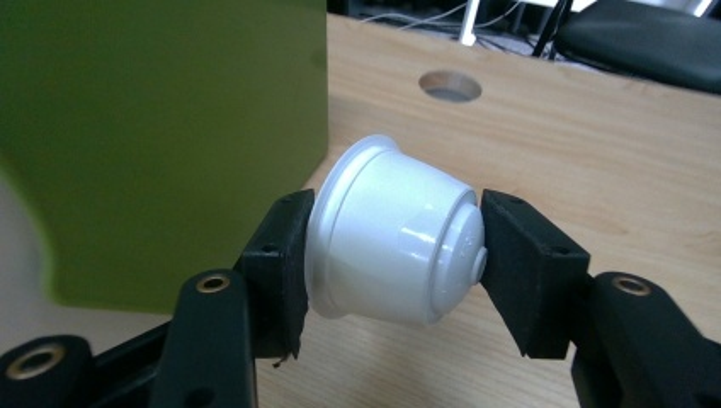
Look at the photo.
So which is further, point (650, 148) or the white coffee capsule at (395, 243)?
Point (650, 148).
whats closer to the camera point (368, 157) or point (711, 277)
Point (368, 157).
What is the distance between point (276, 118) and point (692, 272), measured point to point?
About 21.6 centimetres.
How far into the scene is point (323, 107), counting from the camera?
About 20.7 centimetres.
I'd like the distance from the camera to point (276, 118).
About 16.0 centimetres.
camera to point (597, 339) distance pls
About 6.5 centimetres.
